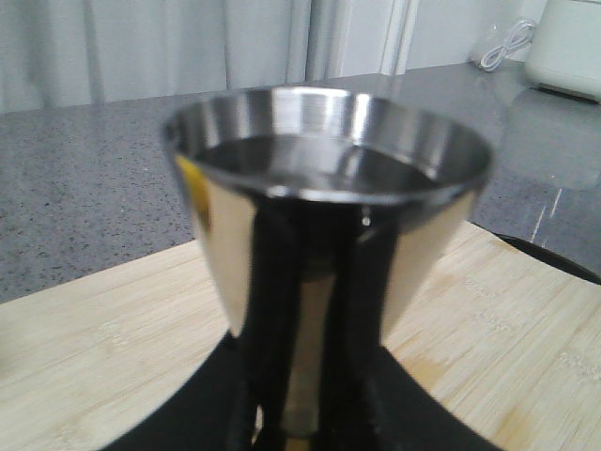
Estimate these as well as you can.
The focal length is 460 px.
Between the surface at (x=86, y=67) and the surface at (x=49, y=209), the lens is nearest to the surface at (x=49, y=209).
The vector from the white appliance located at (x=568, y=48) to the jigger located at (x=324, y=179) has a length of 93 centimetres.
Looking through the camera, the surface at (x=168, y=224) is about 32 centimetres away.
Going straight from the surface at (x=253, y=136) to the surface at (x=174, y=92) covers 55 centimetres.
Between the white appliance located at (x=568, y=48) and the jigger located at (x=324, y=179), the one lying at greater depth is the white appliance.
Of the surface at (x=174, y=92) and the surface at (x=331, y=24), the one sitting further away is the surface at (x=331, y=24).
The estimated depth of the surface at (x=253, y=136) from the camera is 9 centimetres.
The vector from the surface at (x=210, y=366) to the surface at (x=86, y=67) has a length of 53 centimetres.
